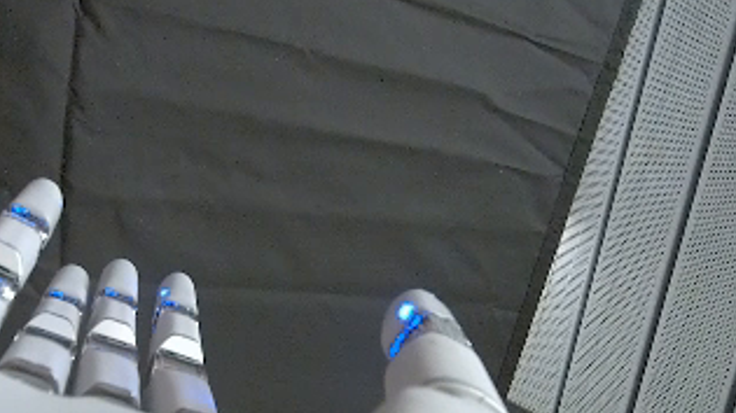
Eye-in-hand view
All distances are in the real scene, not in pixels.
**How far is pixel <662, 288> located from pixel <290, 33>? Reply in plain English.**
The direct distance between pixel <662, 288> and pixel <290, 33> works out to 129.3 centimeters.

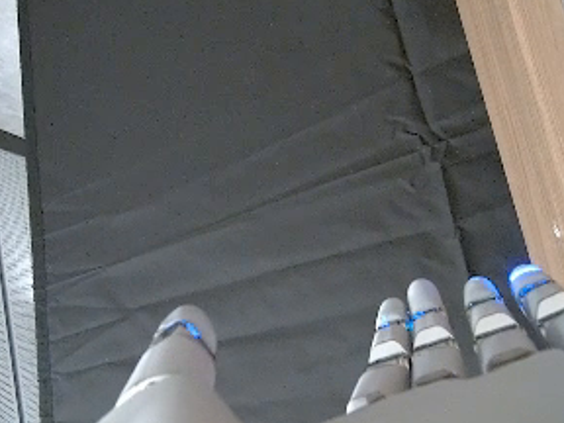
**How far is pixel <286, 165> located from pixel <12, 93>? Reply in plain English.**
The direct distance between pixel <286, 165> and pixel <12, 93> works out to 135.7 centimeters.

